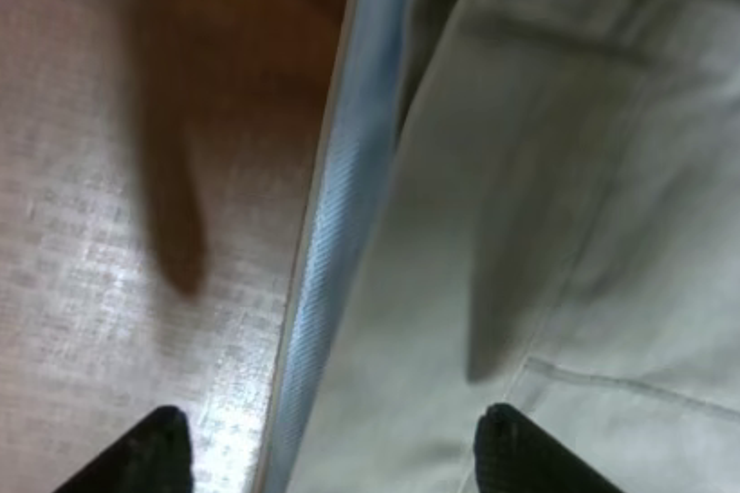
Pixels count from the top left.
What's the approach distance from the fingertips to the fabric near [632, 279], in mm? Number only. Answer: 30
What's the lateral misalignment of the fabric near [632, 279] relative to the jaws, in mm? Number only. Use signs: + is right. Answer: 61
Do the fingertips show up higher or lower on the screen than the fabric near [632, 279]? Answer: lower
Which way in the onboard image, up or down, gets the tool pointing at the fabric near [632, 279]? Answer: up
